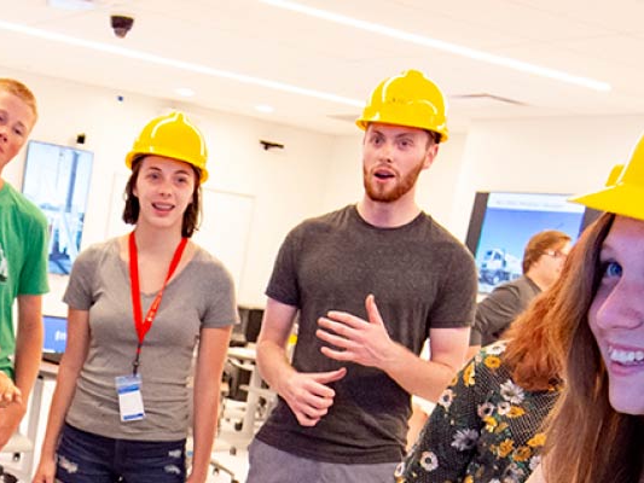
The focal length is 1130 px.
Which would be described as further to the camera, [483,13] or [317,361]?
[483,13]

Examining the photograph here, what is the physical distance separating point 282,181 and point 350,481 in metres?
10.5

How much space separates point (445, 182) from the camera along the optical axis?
41.2ft

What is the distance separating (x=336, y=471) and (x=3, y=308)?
796 millimetres

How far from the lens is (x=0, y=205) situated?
8.06ft

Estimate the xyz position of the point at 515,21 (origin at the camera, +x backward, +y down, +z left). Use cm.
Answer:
(-606, -109, -89)

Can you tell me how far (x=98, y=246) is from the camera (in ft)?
9.65

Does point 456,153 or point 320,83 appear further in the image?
point 456,153

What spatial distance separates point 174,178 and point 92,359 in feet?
1.66

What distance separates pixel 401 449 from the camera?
8.61 feet

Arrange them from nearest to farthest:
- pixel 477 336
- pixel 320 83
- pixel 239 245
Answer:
pixel 477 336, pixel 320 83, pixel 239 245

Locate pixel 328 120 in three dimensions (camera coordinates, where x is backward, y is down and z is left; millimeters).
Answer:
(-11823, -1224, 10)

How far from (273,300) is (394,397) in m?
0.35

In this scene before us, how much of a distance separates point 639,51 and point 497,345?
5.30 m

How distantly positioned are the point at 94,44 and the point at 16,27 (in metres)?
0.68

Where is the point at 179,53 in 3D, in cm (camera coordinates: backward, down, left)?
(-786, -130, 100)

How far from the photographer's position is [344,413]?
2.53 meters

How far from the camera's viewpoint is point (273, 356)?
264cm

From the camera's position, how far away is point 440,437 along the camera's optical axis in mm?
1699

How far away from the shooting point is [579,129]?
10.2m

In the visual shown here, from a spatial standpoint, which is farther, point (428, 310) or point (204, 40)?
point (204, 40)

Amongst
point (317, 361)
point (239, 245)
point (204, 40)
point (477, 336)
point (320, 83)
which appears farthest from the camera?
point (239, 245)

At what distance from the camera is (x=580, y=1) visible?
5.50m
